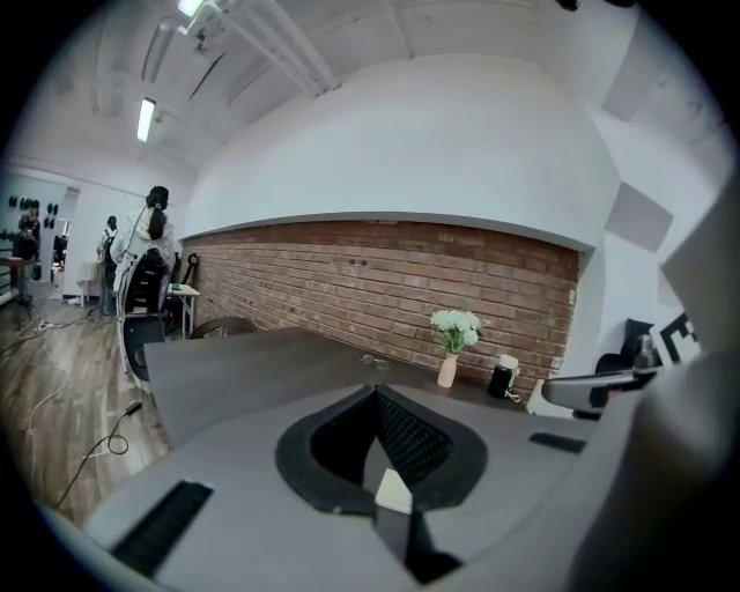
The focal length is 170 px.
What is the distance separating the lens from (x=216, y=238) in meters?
1.68

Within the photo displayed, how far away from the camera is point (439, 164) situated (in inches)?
25.06

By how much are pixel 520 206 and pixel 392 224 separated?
0.59 meters

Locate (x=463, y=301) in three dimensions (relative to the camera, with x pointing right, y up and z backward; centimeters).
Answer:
(40.4, -2.1, -71.8)

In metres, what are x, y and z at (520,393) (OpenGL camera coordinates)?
(0.677, -0.442, -0.586)

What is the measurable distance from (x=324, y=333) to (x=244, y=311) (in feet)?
2.94

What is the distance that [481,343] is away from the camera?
2.223ft

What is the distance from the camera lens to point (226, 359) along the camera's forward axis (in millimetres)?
466

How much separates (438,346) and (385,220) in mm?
677

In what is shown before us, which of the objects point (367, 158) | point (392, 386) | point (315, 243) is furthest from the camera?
point (315, 243)

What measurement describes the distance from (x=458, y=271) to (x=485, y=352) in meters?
0.38

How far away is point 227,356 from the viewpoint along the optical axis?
480 millimetres

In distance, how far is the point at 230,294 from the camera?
143.3 centimetres

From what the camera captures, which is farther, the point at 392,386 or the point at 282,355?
the point at 282,355

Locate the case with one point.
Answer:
(396, 490)

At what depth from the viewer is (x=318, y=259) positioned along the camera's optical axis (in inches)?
40.15

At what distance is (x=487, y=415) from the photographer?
39.6 cm

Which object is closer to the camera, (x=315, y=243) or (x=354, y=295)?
(x=354, y=295)
